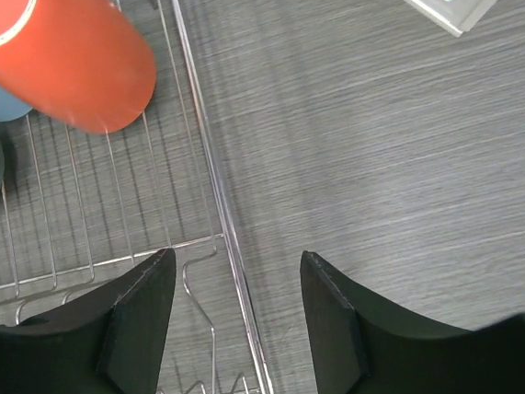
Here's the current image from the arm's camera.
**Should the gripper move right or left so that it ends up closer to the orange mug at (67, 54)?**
left

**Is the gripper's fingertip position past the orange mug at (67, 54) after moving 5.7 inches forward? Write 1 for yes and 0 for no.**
1

